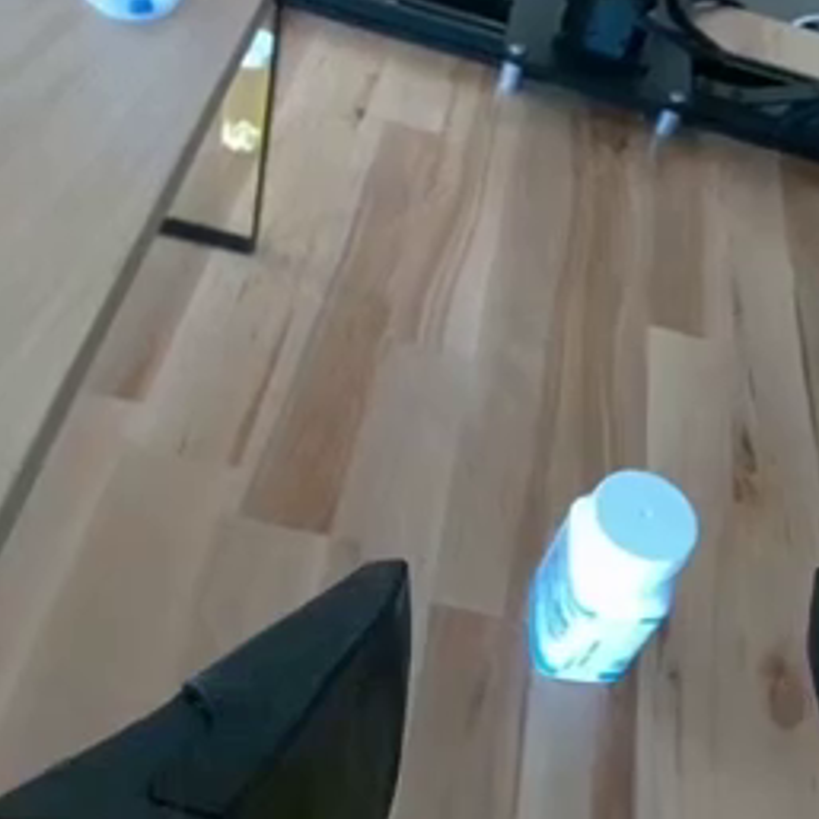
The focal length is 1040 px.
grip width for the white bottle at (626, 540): 0.050 metres
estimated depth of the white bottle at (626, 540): 0.355 metres
